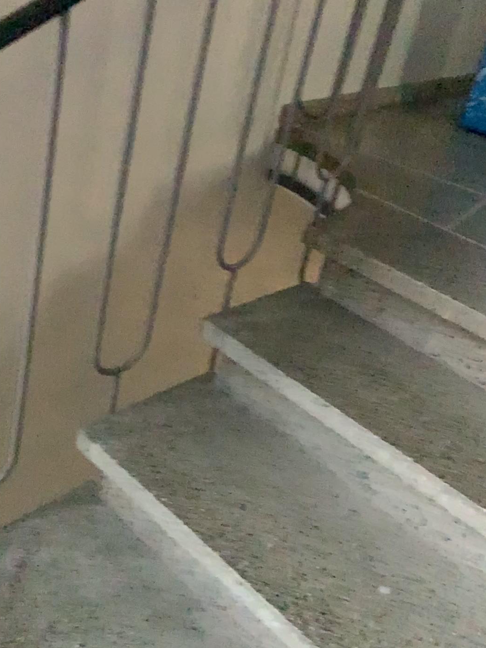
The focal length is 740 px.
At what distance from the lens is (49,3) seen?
1382mm

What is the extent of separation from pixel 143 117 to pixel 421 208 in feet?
2.56

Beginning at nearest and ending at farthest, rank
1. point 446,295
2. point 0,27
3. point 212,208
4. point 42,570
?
1. point 0,27
2. point 42,570
3. point 446,295
4. point 212,208

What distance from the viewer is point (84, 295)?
6.37ft

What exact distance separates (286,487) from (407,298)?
0.48m

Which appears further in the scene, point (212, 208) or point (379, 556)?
point (212, 208)

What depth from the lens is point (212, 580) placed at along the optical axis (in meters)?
1.35

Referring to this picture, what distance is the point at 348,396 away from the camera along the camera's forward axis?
144 centimetres

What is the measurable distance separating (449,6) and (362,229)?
2112 millimetres

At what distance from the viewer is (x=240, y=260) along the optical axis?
2505 millimetres

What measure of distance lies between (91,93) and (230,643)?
1.16 m

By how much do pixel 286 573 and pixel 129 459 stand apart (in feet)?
1.19

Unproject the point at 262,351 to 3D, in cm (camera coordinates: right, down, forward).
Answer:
(4, 5, 152)

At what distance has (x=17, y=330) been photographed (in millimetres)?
1734

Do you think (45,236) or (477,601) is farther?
(45,236)

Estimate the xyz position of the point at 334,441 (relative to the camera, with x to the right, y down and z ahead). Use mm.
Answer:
(178, 228, 1465)

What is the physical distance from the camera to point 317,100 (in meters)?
2.38

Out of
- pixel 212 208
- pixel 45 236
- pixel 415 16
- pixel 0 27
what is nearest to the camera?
pixel 0 27

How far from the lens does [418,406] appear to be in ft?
4.76

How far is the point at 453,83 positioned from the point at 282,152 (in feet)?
6.40

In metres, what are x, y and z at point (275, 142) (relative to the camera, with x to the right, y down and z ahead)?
(0.10, -0.55, 2.22)

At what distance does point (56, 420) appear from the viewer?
207 centimetres
